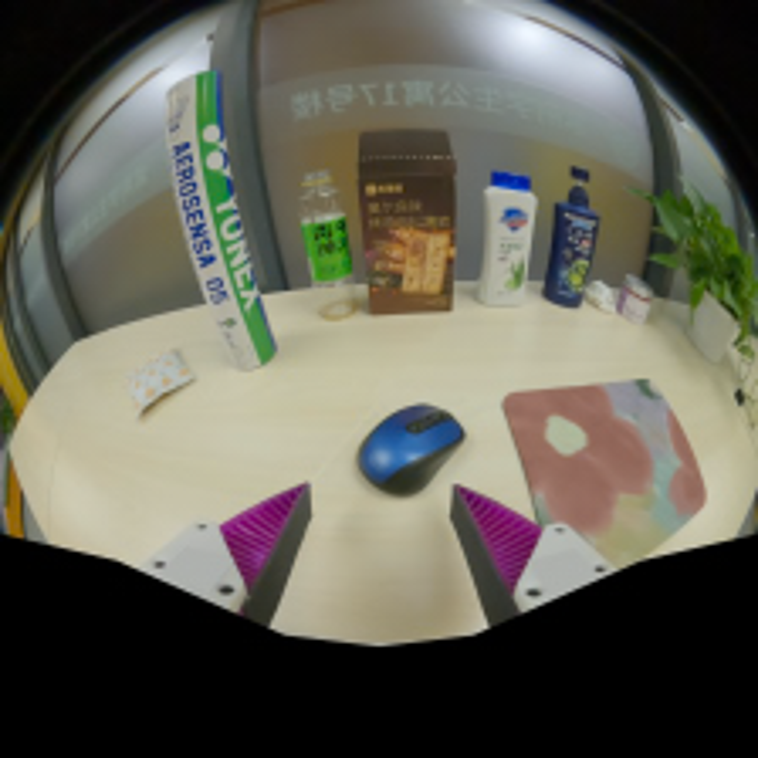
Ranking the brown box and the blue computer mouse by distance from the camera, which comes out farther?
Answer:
brown box
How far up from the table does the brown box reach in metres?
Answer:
0.246
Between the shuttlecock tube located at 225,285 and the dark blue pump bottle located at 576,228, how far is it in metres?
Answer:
0.472
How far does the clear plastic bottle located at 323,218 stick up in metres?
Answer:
0.201
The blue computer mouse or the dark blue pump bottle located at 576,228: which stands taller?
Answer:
dark blue pump bottle
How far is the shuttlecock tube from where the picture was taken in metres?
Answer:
0.274
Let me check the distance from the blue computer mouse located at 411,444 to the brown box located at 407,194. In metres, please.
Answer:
0.278
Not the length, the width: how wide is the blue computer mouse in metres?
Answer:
0.054
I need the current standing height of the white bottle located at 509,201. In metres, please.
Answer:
0.192
